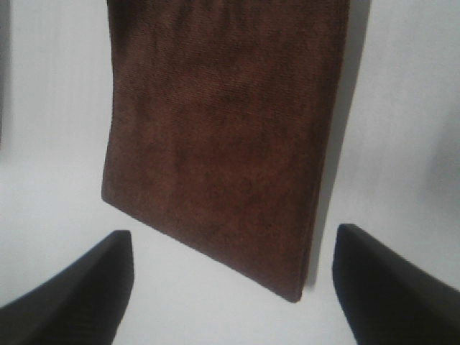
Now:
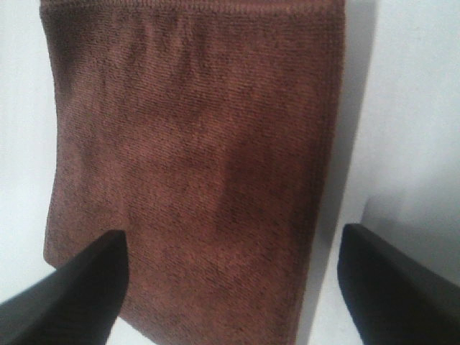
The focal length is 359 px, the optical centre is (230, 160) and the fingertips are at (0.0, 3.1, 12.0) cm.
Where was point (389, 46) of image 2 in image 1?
out of view
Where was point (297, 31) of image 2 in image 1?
out of view
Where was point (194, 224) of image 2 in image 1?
[231, 149]
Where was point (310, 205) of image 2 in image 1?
[324, 115]
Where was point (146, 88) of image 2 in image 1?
[191, 42]
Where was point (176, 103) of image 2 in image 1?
[216, 52]
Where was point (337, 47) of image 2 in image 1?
out of view
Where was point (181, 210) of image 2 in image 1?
[220, 139]
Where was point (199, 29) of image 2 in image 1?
out of view
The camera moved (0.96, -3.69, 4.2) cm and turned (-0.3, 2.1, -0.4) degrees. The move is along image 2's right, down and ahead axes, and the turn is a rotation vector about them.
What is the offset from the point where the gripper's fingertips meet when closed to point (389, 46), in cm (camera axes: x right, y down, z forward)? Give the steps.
In image 1: out of view, so can't triangulate
Depth by eye ≈ 11.4 cm
Right of the camera = (x − centre x) × depth ÷ focal length = (389 − 230) × 11.4 ÷ 359 = 5.0 cm
Down from the camera = (y − centre y) × depth ÷ focal length = (46 − 160) × 11.4 ÷ 359 = -3.6 cm
Offset = (right, down, depth) − fingertips = (5.0, -3.6, 11.4) − (0.0, 3.1, 12.0) = (5.0, -6.7, -0.6) cm
Between the fingers? no
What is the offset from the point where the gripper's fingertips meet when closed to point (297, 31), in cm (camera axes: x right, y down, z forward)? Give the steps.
In image 1: out of view, so can't triangulate
Depth by eye ≈ 12.2 cm
Right of the camera = (x − centre x) × depth ÷ focal length = (297 − 230) × 12.2 ÷ 359 = 2.3 cm
Down from the camera = (y − centre y) × depth ÷ focal length = (31 − 160) × 12.2 ÷ 359 = -4.4 cm
Offset = (right, down, depth) − fingertips = (2.3, -4.4, 12.2) − (0.0, 3.1, 12.0) = (2.3, -7.5, 0.2) cm
Between the fingers? no
